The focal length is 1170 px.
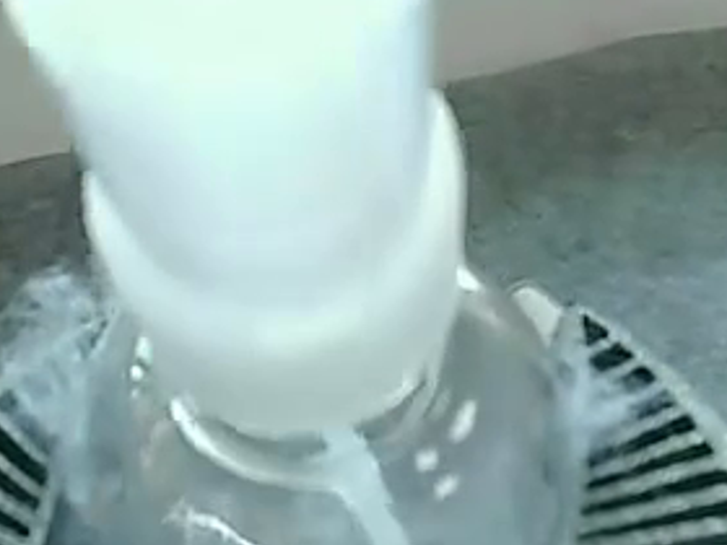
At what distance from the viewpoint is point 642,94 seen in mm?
656

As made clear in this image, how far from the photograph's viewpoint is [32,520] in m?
0.103

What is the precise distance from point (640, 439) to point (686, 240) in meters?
0.437

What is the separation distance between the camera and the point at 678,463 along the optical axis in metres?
0.108

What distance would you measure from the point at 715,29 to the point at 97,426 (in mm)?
672

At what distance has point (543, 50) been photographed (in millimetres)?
613

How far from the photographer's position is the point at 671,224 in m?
0.541

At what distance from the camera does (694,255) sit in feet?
1.710

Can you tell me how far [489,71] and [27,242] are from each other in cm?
25.5

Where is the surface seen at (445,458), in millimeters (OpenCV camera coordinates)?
(7, 17, 111)

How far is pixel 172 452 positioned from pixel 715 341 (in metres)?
0.390

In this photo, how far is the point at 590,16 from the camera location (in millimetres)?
617

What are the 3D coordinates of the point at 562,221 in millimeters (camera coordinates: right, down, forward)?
(86, -23, 534)

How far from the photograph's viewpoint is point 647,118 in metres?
0.631

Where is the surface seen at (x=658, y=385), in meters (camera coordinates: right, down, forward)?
(0.027, 0.010, 0.115)

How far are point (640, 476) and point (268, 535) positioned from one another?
0.109 ft

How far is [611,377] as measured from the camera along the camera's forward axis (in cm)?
11.6
